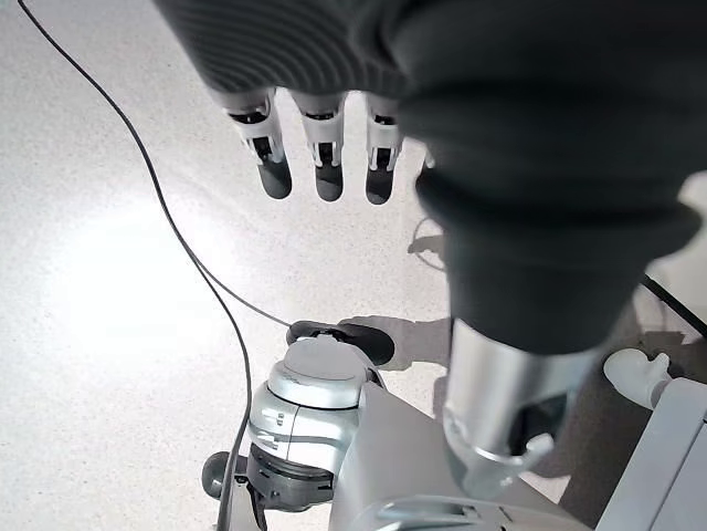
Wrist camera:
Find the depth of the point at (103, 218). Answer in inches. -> About 20.3 in.
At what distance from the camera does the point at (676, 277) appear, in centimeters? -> About 64.5 cm.
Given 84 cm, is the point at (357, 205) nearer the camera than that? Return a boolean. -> True
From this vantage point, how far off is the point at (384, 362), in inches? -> About 22.7 in.
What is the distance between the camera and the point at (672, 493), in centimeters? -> About 48.5 cm.
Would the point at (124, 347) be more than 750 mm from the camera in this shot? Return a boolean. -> False
